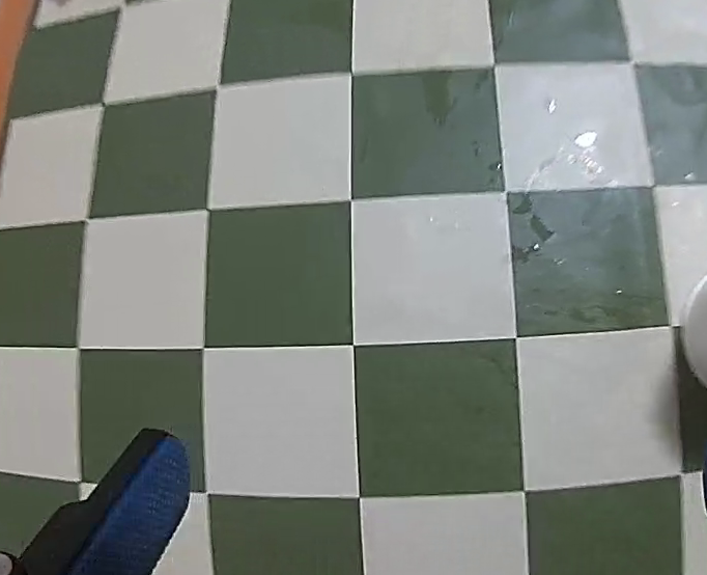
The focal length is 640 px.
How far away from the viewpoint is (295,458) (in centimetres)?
30.5

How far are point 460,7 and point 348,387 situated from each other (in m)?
0.220

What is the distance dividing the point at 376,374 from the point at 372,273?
5.0cm

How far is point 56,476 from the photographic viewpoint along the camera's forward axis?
32.4 cm

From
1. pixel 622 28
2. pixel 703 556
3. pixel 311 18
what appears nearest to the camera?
pixel 703 556

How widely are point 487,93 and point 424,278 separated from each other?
107 millimetres

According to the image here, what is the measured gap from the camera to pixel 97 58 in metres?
0.371

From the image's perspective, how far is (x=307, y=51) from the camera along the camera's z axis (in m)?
0.346

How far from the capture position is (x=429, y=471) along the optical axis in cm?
29.4

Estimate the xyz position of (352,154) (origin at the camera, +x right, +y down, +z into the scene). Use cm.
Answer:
(-0.1, -7.0, 32.9)

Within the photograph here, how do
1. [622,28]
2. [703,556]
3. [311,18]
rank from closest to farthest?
[703,556], [622,28], [311,18]

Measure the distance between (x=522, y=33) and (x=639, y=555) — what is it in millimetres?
286

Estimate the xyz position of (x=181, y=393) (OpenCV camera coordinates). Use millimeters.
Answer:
(-90, 56, 320)

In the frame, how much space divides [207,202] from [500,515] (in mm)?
220

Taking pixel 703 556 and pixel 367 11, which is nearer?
pixel 703 556

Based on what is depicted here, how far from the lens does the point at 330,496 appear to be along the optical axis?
0.299m

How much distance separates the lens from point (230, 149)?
0.341 meters

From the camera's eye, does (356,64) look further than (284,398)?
Yes

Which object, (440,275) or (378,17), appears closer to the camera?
(440,275)

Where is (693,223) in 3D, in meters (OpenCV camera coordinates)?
(0.175, -0.032, 0.293)

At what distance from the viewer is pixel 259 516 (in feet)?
0.992

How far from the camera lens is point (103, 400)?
0.327m

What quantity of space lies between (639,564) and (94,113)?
396mm
